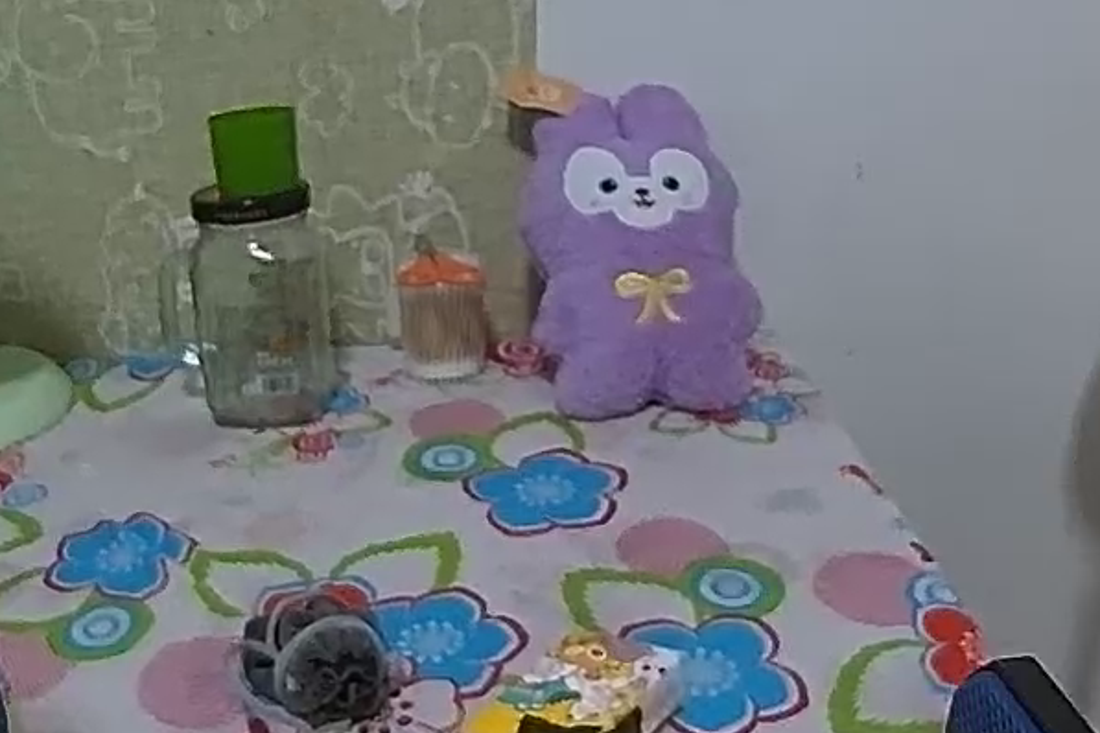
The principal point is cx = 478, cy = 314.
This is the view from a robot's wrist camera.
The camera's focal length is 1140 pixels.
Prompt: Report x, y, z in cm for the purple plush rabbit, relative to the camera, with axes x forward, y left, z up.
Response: 68.3, -9.6, 8.3

